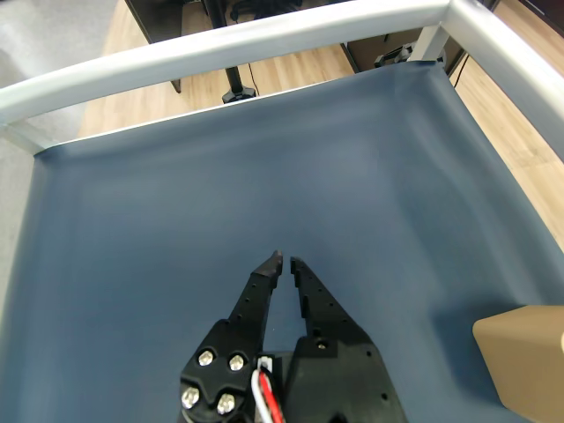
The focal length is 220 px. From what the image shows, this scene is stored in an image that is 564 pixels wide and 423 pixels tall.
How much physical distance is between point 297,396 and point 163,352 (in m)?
0.219

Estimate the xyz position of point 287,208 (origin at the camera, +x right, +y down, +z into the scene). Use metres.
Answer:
(0.016, -0.004, 0.283)

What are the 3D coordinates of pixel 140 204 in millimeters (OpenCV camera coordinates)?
(-187, -9, 300)

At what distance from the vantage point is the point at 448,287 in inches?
8.85

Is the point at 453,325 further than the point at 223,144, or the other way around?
the point at 223,144

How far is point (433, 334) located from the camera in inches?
8.19

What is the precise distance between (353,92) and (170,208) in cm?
32.4

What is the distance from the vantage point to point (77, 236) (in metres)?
0.289

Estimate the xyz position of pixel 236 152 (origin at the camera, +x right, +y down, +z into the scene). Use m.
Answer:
(-0.058, -0.088, 0.321)

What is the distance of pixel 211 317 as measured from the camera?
234mm

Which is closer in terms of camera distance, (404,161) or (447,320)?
(447,320)

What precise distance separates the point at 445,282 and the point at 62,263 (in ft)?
1.486

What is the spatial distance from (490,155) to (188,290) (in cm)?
40.1

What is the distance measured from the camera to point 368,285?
0.767ft

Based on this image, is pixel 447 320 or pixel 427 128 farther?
pixel 427 128

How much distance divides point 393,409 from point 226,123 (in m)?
0.357

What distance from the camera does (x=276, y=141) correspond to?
0.323m

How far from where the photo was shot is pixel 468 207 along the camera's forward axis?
0.257 meters

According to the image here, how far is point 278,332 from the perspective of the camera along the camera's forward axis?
224 millimetres

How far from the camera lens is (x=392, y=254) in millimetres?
246

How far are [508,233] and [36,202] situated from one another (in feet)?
2.024
